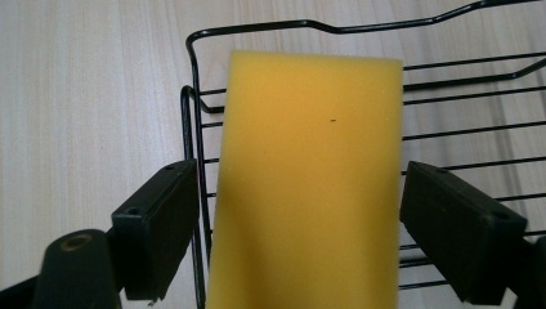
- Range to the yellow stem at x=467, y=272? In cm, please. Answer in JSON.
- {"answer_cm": null}
- What's the camera depth reading for the sponge at x=309, y=180? In cm, please. Answer in JSON.
- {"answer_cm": 10.4}
